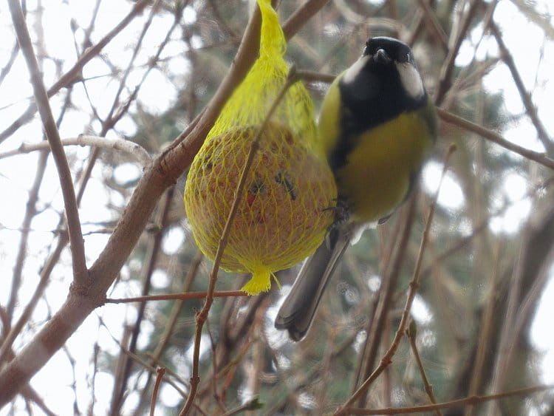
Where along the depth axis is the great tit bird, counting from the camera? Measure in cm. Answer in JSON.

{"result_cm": 39.0}

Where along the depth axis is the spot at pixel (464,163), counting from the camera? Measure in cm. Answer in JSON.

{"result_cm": 55.1}

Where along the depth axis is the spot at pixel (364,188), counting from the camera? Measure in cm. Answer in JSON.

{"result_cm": 39.2}

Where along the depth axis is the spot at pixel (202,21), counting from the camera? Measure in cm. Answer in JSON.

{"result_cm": 52.1}

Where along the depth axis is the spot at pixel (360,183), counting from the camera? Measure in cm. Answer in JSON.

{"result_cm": 39.0}

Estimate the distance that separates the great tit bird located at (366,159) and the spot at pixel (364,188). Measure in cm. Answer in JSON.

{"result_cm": 1.2}

